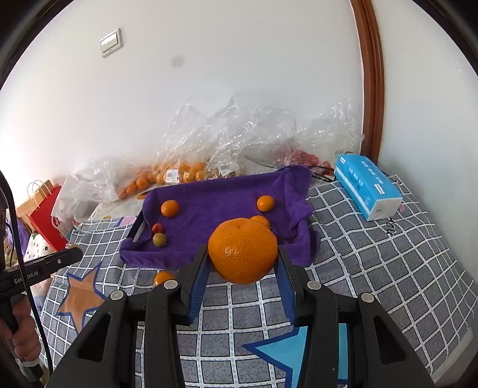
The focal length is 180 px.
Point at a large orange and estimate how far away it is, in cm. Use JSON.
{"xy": [241, 245], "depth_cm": 10.2}
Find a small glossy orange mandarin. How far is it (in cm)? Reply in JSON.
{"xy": [161, 275], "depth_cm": 24.4}
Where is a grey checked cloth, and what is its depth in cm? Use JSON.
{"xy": [229, 318], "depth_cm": 20.8}
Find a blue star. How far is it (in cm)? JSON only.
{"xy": [283, 350], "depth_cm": 16.0}
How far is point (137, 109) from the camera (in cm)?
45.6
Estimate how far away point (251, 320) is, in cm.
20.3
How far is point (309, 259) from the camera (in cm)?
25.0
